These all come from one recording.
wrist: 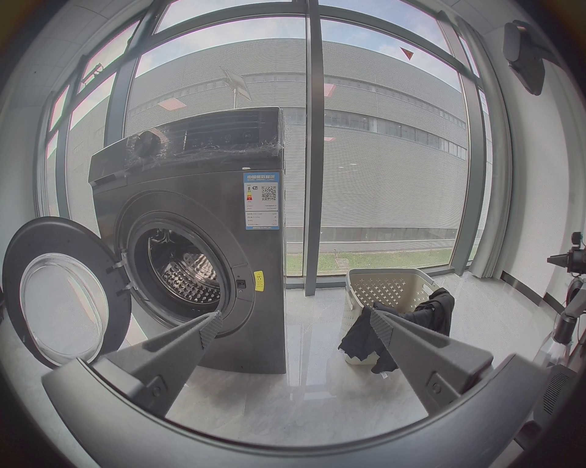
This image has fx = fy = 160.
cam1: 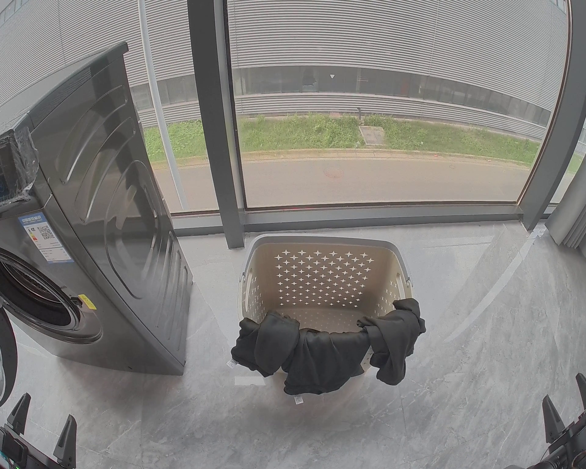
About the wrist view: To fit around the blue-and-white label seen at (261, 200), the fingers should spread 0.066 m.
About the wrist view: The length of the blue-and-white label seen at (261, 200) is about 0.109 m.
